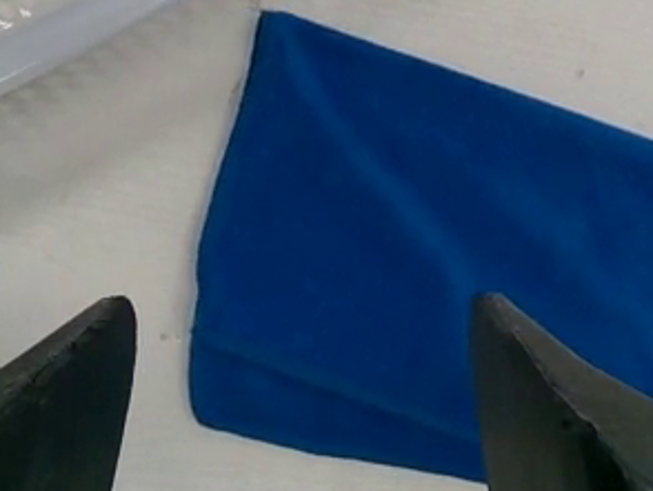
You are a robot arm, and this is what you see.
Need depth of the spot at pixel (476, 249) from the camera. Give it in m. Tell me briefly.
Roughly 0.353 m from the viewpoint.
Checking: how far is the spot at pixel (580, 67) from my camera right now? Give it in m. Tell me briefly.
Depth: 0.365 m.
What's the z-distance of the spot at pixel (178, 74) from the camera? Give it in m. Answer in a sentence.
It's roughly 0.337 m from the lens.
